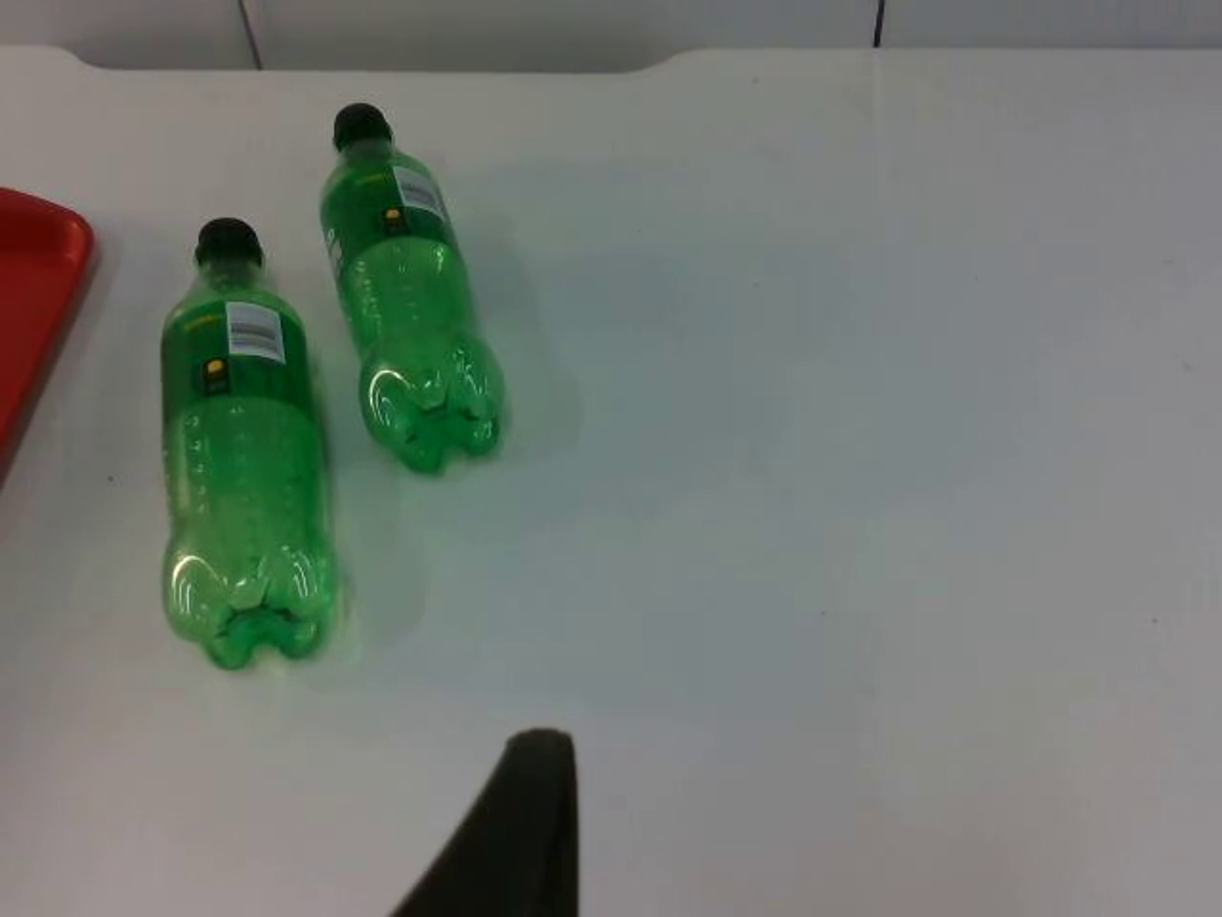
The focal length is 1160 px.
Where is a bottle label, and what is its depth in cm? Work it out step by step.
Location: (226, 348)
Endpoints: (162, 362), (305, 356)
Size in pixels = √((305 − 162)² + (362 − 356)²) = 143 px
Real size ≈ 5.8 cm
Depth = focal length × real size ÷ size in pixels = 1160 × 5.8 ÷ 143 = 47.0 cm
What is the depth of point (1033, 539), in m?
0.480
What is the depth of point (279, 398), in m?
0.477
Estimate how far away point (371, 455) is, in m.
0.525
